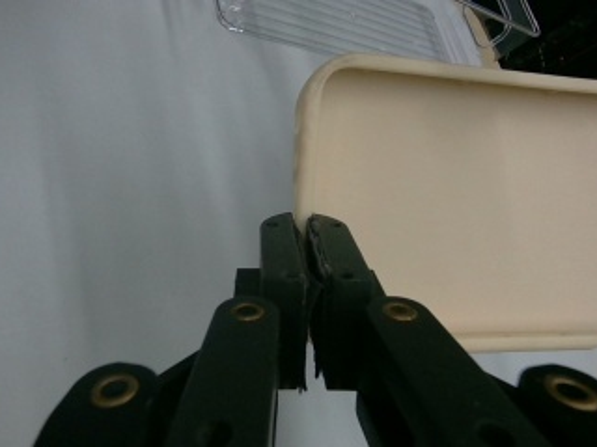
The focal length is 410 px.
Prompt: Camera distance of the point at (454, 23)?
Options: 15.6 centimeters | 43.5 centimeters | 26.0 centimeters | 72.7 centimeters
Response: 43.5 centimeters

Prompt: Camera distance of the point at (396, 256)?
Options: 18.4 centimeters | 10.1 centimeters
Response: 10.1 centimeters

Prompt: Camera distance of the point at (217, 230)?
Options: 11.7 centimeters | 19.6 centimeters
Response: 19.6 centimeters

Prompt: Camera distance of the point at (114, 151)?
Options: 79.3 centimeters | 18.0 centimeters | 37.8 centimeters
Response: 18.0 centimeters

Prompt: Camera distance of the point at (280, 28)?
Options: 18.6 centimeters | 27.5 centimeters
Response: 27.5 centimeters

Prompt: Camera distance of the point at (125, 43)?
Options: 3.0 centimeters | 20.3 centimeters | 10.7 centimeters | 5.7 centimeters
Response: 20.3 centimeters

